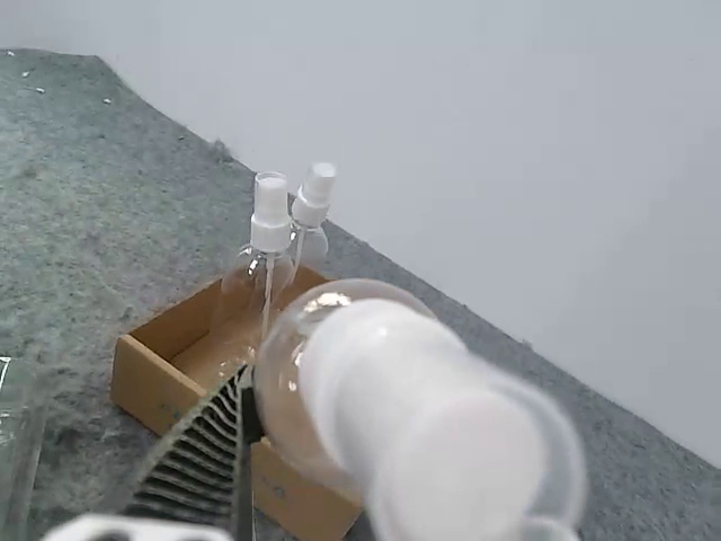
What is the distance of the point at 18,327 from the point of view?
32.1 cm

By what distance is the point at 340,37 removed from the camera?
497 mm

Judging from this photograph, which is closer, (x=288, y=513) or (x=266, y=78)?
(x=288, y=513)

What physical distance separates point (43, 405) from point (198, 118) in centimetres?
42.3

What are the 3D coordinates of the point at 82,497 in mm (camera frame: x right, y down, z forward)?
(-145, 114, 256)

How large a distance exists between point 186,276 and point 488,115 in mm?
297

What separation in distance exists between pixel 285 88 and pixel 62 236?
26.8 cm

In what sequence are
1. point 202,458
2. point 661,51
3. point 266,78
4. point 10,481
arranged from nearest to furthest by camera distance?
point 202,458
point 10,481
point 661,51
point 266,78

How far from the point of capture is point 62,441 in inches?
10.80

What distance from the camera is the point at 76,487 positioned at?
258mm

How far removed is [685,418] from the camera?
463 mm

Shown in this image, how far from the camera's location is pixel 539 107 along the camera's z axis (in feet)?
1.431

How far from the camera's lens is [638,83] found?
0.400 meters

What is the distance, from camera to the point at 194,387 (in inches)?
10.64

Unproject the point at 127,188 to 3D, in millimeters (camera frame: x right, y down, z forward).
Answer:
(-233, -79, 488)

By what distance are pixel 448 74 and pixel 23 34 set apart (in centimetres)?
64.3

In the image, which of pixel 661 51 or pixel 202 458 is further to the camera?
pixel 661 51
